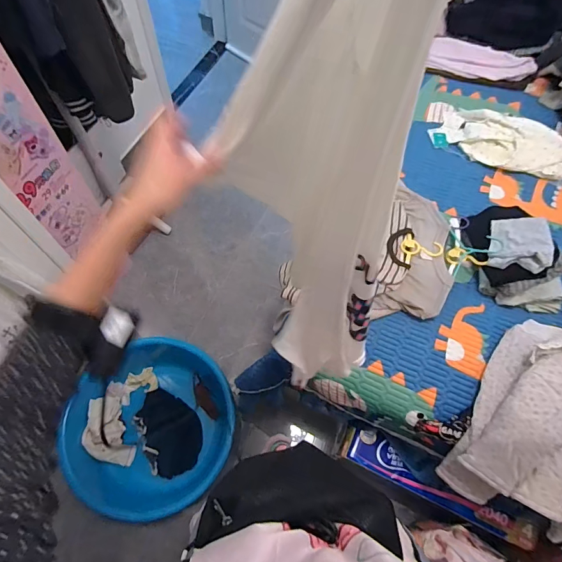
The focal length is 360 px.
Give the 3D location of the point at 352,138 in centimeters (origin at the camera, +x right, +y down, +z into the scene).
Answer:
(5.3, -10.8, 29.6)

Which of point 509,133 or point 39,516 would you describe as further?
point 509,133

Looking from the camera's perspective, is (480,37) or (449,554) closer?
(449,554)

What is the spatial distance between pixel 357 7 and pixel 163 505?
1.407 meters

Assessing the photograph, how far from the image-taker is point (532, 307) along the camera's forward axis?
1.022 metres

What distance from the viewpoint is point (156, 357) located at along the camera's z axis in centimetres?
138.4

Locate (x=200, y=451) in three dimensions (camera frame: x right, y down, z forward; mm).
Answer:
(-298, 626, 1264)

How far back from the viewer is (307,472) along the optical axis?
43.0cm

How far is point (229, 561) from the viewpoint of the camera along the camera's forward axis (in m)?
0.263

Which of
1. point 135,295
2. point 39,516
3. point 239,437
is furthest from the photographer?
point 135,295

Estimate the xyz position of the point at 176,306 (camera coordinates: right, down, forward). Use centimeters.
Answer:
(-45.9, 11.4, 154.0)

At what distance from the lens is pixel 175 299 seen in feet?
5.072

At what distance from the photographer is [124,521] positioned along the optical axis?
1.138 m

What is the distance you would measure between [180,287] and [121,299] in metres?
0.255

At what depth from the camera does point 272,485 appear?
41.7 centimetres

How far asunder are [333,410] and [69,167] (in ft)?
3.708

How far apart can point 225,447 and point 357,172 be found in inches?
43.54

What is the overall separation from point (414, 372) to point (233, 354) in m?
0.757

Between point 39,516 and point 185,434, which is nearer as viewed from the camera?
point 39,516

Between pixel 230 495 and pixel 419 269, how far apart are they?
816mm

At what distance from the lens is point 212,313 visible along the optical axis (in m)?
1.543

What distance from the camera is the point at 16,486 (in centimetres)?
23.7

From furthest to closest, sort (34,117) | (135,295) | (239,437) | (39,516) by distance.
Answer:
(135,295) → (239,437) → (34,117) → (39,516)
